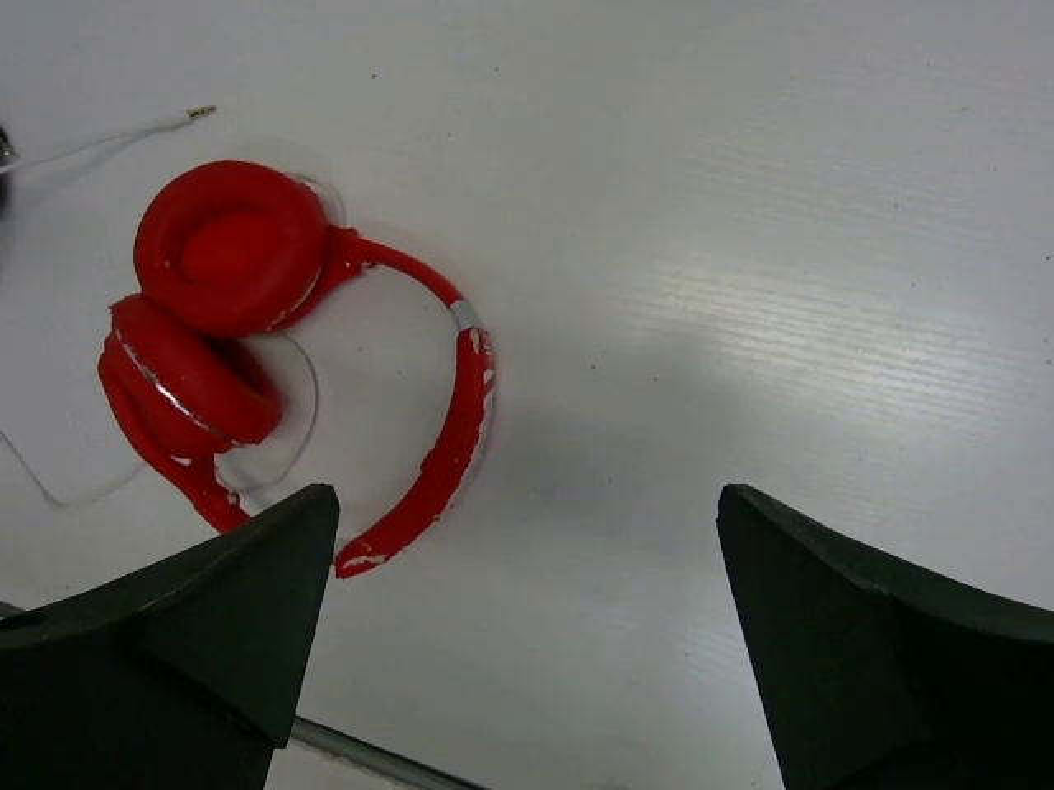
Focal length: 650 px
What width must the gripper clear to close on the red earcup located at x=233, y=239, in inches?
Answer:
The red earcup located at x=233, y=239 has a width of 3.4 in.
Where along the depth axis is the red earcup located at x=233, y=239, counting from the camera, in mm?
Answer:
The distance from the camera to the red earcup located at x=233, y=239 is 304 mm.
